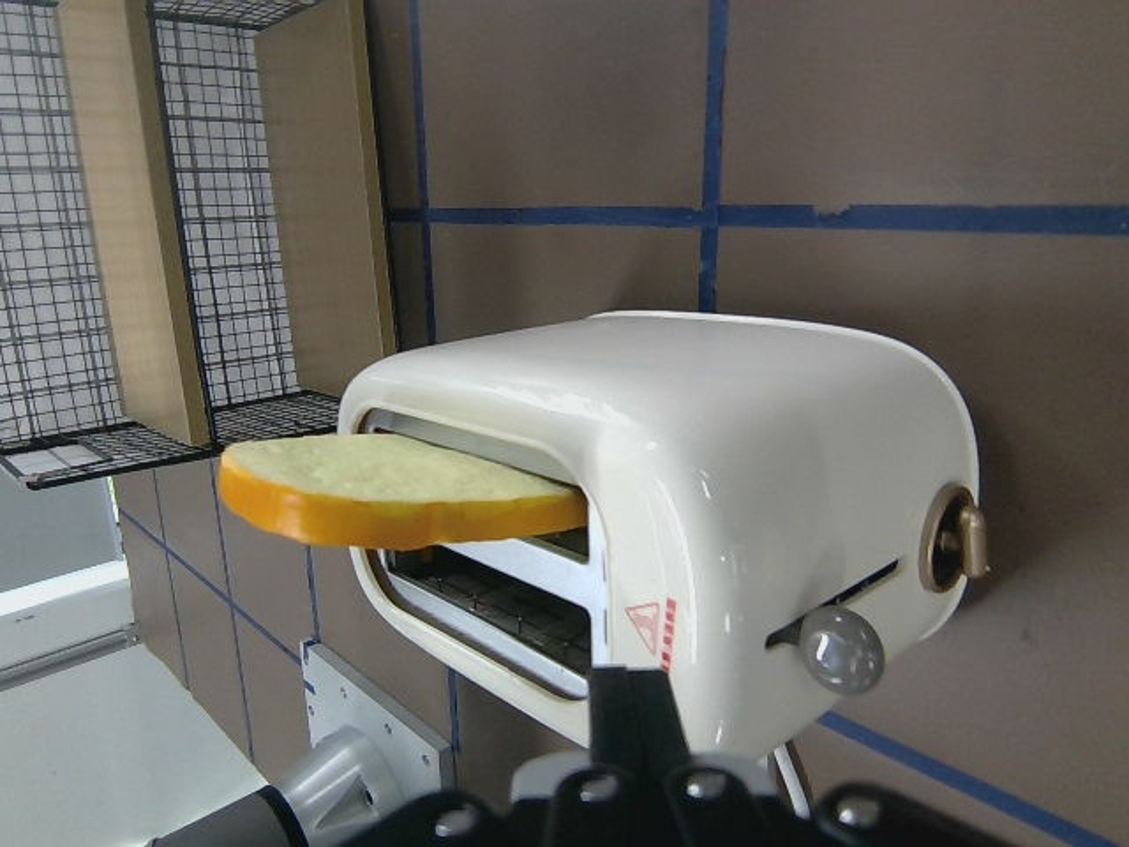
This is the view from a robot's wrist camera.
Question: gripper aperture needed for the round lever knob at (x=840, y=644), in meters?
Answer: around 0.021 m

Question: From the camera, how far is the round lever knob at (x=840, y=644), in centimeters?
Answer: around 21.9 cm

